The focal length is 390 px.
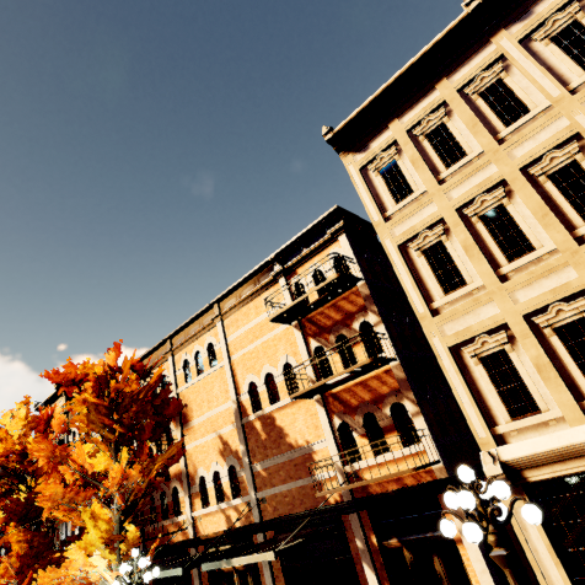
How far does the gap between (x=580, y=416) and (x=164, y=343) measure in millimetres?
16970

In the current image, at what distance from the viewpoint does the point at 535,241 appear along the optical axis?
30.0 feet

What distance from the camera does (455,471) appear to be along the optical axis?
11235mm

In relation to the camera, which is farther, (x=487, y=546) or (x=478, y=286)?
(x=487, y=546)

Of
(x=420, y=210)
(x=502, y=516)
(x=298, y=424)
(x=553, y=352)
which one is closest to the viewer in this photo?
(x=502, y=516)

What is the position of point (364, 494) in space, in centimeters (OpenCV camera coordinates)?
(198, 569, 1205)

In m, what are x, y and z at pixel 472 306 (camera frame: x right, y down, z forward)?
(4.19, 0.28, 9.70)

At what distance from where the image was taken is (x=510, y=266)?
9.36 m

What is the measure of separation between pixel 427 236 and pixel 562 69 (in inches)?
189

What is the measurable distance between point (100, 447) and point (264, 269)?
879 cm

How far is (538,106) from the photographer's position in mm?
9342

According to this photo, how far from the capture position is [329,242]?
553 inches

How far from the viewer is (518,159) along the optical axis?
30.8 ft

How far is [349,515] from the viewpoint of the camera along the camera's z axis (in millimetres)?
12083

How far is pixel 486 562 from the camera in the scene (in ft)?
32.3

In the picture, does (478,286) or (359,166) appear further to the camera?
(359,166)

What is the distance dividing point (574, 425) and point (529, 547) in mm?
2523

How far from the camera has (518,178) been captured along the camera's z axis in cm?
935

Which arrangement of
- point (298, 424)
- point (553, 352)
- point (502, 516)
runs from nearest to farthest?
1. point (502, 516)
2. point (553, 352)
3. point (298, 424)

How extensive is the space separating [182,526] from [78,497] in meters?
5.29

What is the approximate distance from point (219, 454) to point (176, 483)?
326 centimetres

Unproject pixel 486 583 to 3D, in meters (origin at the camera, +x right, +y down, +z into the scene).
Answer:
(4.21, 6.34, 9.74)

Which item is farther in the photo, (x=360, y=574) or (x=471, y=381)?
(x=360, y=574)
